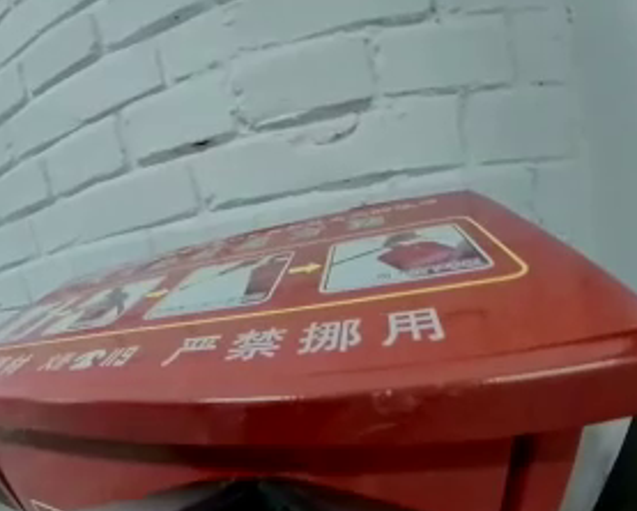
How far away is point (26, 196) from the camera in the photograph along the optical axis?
345 mm

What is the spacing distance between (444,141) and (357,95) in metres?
0.078

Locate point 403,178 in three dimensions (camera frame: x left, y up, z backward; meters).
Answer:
(-0.070, 0.064, -0.289)

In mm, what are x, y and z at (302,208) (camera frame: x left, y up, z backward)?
(14, 42, -307)

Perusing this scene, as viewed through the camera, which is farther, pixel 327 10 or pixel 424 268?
pixel 327 10

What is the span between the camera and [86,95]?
0.305 meters

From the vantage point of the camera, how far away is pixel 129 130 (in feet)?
1.014

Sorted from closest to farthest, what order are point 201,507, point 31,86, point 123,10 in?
point 201,507
point 123,10
point 31,86

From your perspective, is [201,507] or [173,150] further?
[173,150]

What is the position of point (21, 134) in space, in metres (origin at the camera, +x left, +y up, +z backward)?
(0.347, 0.162, -0.324)

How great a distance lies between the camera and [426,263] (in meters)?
0.131

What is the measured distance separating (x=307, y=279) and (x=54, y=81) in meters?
0.386

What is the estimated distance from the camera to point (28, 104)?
31.4cm

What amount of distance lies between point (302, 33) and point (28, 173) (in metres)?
0.351

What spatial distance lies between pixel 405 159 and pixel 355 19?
0.120m

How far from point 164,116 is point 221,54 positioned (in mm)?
78

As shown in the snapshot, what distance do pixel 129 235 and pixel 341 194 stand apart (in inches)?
8.84

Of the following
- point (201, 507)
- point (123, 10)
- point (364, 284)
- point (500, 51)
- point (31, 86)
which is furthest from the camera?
point (31, 86)

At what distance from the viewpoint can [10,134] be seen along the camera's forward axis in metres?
0.327

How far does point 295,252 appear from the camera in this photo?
17.0 centimetres

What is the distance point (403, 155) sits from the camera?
0.933 ft

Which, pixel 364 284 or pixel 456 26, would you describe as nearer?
pixel 364 284

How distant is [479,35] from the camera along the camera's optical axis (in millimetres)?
252
